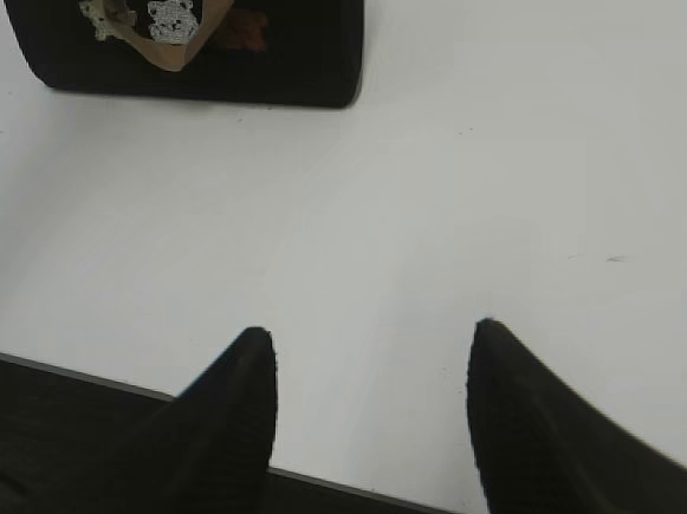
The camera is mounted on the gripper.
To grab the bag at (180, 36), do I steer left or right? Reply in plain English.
To grasp the bag, the jaws have to slide left.
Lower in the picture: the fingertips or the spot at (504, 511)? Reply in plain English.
In the picture, the spot at (504, 511) appears lower than the fingertips.
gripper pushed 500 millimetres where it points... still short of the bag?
No
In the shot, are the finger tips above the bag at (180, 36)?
No.
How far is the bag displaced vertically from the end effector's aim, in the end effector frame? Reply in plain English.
Measured in the wrist cam image, the bag's vertical distance from the end effector's aim line is 40 millimetres up.
